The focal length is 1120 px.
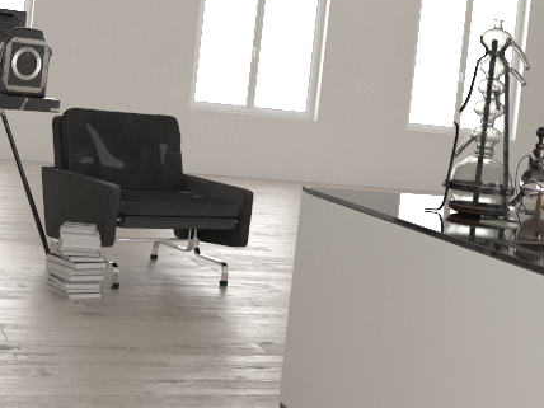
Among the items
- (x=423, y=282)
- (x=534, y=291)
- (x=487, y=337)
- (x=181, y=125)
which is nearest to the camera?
(x=534, y=291)

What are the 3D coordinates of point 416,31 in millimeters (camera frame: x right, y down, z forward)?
(2001, -2395, 15374)

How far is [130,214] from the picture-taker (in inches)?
252

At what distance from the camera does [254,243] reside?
8830 millimetres

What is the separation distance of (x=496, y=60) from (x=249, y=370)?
1.97m

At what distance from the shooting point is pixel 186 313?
601 centimetres

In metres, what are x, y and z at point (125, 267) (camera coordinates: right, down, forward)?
(-0.92, 0.39, 7.19)

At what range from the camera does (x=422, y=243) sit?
3.20 meters

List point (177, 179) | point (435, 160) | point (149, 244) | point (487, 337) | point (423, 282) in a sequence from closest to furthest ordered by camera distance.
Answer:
1. point (487, 337)
2. point (423, 282)
3. point (177, 179)
4. point (149, 244)
5. point (435, 160)

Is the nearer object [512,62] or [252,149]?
[252,149]

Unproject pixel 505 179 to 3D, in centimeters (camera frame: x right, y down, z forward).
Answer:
(75, -8, 361)

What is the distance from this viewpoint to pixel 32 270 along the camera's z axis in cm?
679

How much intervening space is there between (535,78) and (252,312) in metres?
10.9

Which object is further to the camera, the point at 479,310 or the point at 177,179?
the point at 177,179

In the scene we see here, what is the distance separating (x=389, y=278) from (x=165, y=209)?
329 centimetres

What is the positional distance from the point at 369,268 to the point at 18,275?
3534 millimetres

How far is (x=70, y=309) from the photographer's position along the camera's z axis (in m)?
5.83

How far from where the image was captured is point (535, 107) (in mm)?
16176

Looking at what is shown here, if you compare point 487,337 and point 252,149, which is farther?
point 252,149

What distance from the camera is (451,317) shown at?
302 centimetres

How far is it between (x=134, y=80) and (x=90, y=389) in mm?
10018

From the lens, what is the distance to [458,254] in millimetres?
3009

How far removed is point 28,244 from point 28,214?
1.52 metres
